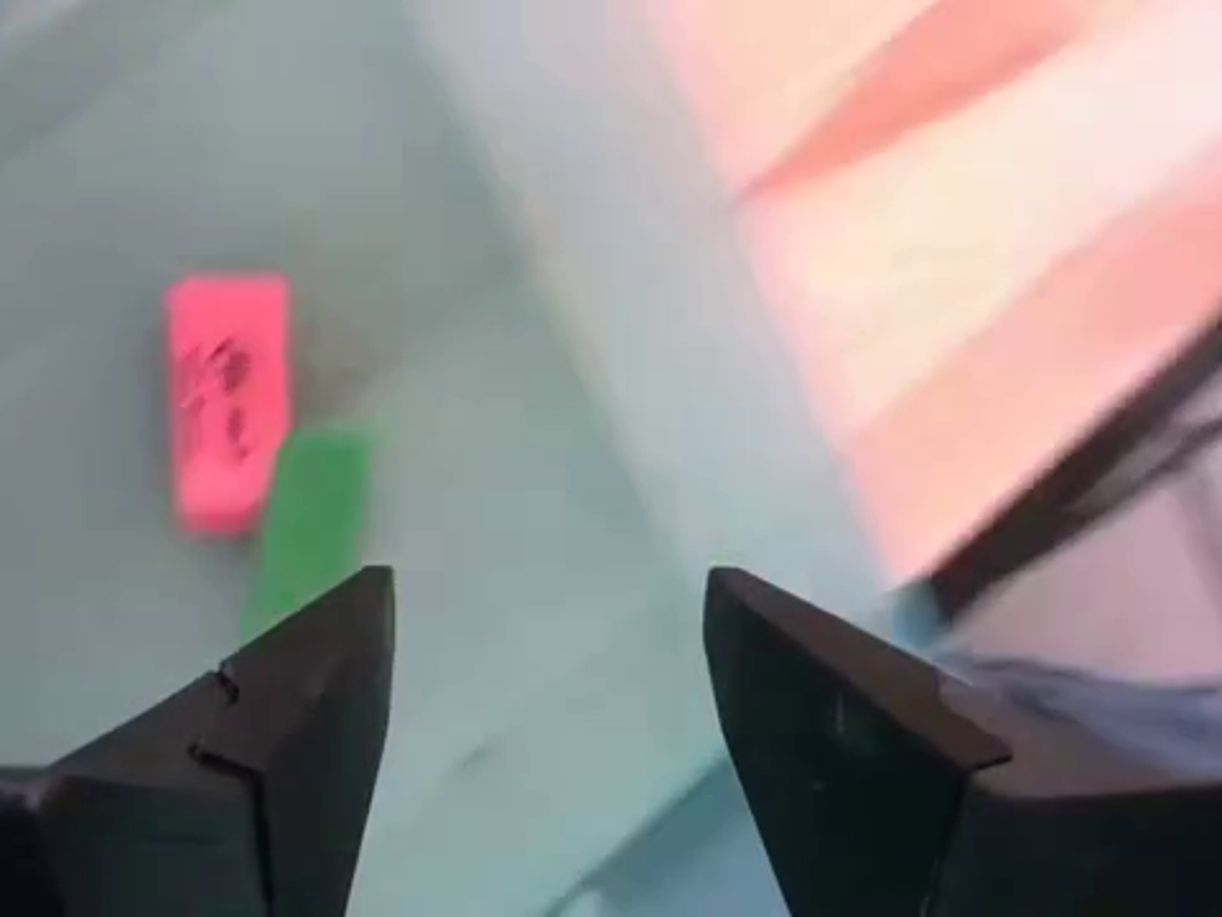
Check the length of the pink eraser. Answer: 5.5cm.
the pink eraser, width Answer: 2.5cm.
